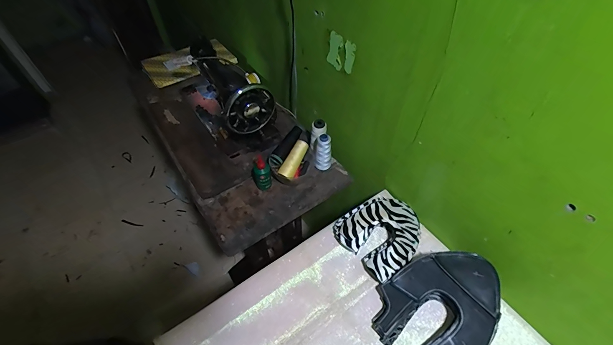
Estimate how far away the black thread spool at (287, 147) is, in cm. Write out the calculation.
Endpoints: (299, 126), (271, 167)
Physical span ≈ 13.3 cm
Span in the image = √((299 - 271)² + (167 - 126)²) = 50 px
Focal length ≈ 310 px
Distance from the camera = focal length × physical span / span in the image = 310 × 13.3 / 50 = 82.5 cm
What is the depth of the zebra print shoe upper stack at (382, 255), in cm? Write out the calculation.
Endpoints: (355, 207), (409, 262)
Physical span ≈ 17.5 cm
Span in the image = √((409 - 355)² + (262 - 207)²) = 77 px
Distance from the camera = focal length × physical span / span in the image = 310 × 17.5 / 77 = 70.5 cm
